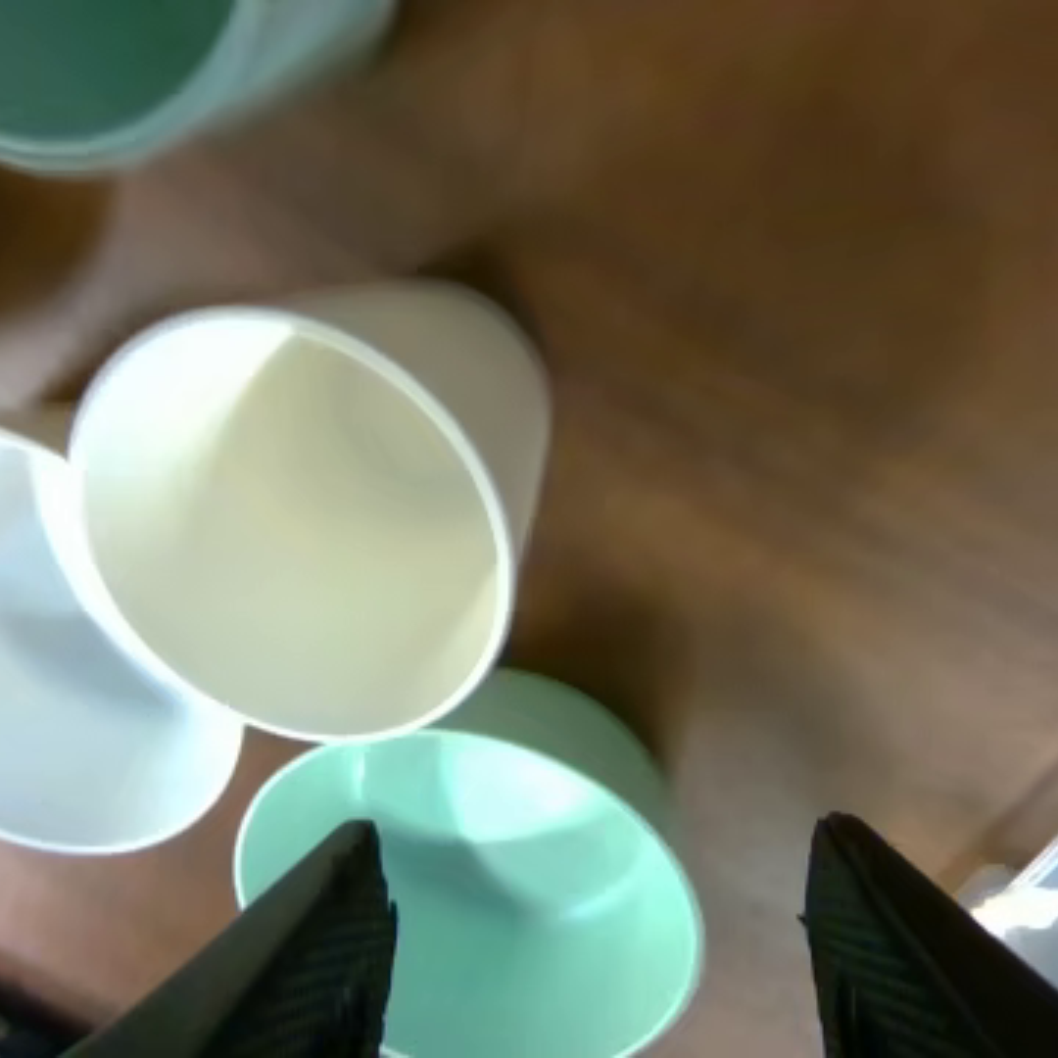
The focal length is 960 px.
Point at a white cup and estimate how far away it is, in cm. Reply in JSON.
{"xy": [307, 442], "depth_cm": 22.0}
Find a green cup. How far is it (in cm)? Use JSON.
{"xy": [551, 924], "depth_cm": 29.2}
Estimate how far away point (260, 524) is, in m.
0.201
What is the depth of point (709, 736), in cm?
26.0
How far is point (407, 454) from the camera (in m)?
0.235
